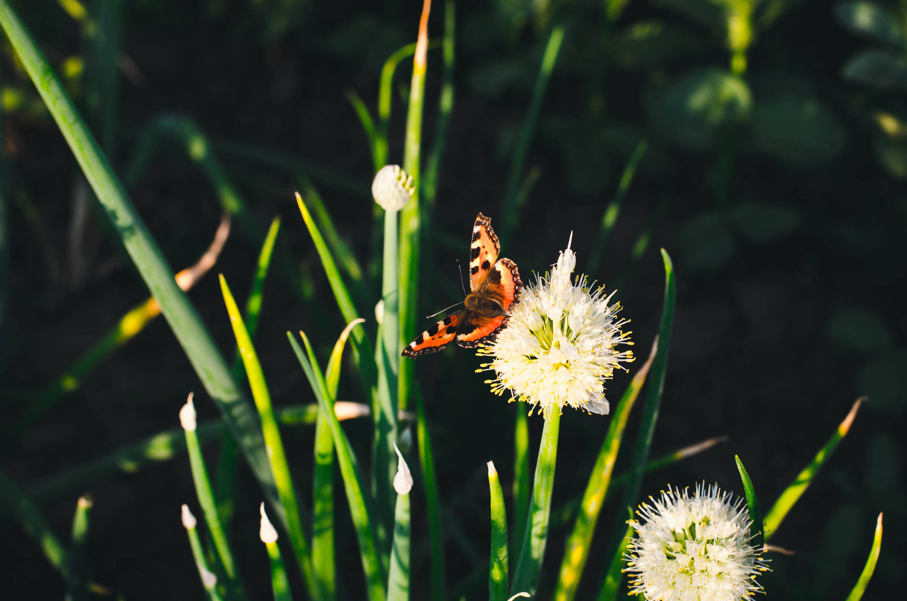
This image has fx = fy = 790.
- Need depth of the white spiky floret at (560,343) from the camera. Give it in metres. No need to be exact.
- It's roughly 0.21 metres from the lens.
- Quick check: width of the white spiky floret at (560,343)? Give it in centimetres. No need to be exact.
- My estimate is 4 centimetres.
